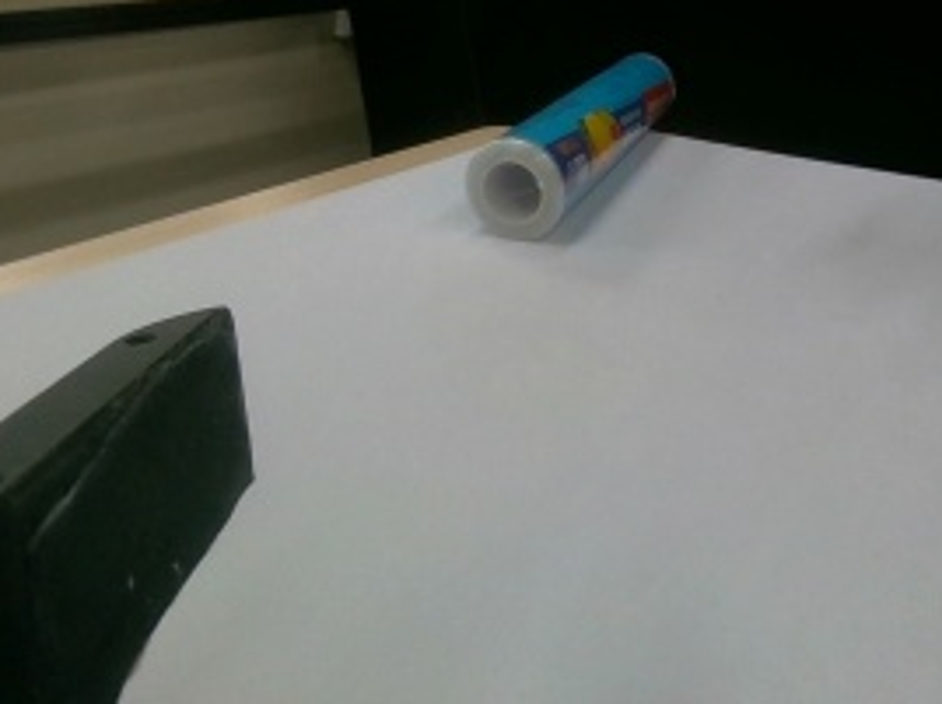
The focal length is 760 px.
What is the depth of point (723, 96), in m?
0.89
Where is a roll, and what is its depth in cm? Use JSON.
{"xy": [537, 169], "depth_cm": 41.4}
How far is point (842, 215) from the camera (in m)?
0.47
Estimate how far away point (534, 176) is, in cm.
44.0
